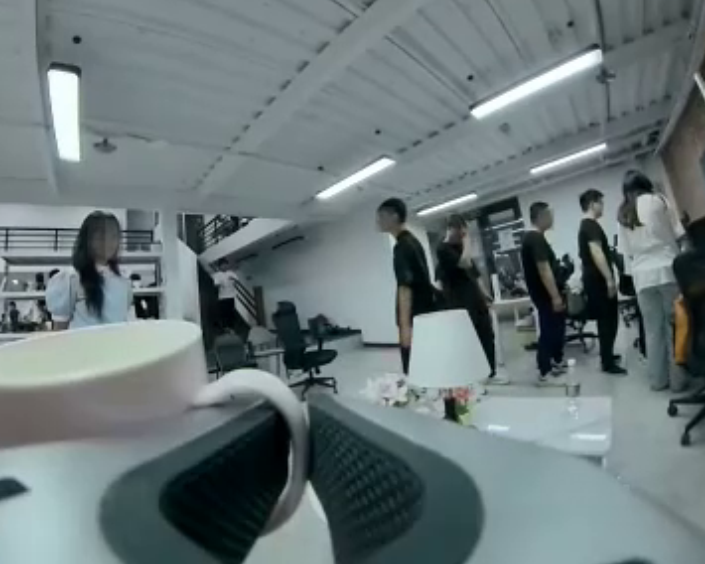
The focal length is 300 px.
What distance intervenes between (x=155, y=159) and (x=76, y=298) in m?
2.64

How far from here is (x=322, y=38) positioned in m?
1.83

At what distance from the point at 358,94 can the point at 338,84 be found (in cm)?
26.5

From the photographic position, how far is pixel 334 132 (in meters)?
3.22

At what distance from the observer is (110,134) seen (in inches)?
85.49

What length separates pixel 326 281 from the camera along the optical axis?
21.518 ft

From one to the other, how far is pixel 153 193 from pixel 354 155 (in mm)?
3006

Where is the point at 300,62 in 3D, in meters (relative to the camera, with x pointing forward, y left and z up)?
(2.027, 0.356, 1.771)

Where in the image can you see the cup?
[78, 380]

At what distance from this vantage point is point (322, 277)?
6588 mm

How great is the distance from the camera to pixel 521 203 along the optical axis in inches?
233.04

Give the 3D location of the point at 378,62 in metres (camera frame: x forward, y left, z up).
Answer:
(2.209, -0.291, 1.859)

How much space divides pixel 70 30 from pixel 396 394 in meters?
2.72

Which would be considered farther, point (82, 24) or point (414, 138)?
point (414, 138)

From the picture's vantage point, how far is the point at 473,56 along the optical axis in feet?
7.43

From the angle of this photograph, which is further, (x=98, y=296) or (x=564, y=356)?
(x=564, y=356)

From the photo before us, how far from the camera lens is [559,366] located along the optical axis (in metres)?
2.89
